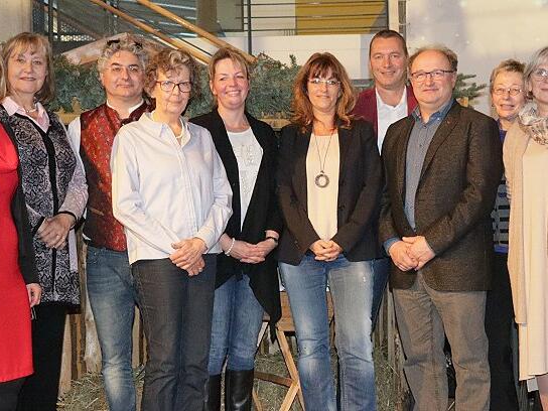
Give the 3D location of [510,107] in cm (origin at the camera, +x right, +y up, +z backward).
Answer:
(108, 45, -406)

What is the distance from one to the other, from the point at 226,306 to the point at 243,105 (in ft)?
2.91

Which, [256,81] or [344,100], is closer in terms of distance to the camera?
[344,100]

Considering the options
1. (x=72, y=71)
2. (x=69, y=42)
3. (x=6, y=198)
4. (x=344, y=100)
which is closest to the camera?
(x=6, y=198)

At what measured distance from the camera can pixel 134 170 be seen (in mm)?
3512

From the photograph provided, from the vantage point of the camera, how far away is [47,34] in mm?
7805

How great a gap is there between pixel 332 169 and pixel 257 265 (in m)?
0.53

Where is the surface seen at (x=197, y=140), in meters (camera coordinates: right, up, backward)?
(-0.31, 0.27, -3.67)

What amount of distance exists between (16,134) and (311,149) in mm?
1228

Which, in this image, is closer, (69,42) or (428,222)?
(428,222)

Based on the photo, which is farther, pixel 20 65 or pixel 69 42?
pixel 69 42

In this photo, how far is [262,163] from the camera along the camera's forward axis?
3910 millimetres

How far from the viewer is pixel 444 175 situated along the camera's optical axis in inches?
142

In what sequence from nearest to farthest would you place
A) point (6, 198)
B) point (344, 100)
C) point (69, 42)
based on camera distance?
1. point (6, 198)
2. point (344, 100)
3. point (69, 42)

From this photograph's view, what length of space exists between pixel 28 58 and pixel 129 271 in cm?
99

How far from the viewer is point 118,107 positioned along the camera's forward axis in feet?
12.9

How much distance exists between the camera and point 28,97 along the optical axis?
3773mm

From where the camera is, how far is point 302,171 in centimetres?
385

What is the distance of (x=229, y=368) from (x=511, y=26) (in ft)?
13.3

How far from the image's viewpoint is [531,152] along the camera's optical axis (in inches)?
139

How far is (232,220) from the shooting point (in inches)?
151

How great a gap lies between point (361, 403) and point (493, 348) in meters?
0.67

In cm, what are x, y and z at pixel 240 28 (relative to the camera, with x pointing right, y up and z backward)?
(-36, 188, -949)
